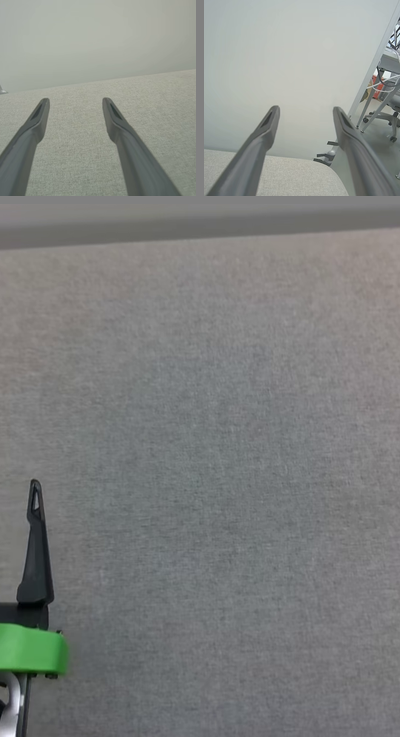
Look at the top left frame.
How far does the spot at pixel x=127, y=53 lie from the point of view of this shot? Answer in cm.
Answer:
About 63.2 centimetres
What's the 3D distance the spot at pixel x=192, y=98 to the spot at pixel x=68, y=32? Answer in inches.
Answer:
About 18.1 inches
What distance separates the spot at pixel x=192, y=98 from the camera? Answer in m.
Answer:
About 0.321 metres
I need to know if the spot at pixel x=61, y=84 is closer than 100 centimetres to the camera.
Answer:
Yes
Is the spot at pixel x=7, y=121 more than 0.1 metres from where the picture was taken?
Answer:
Yes
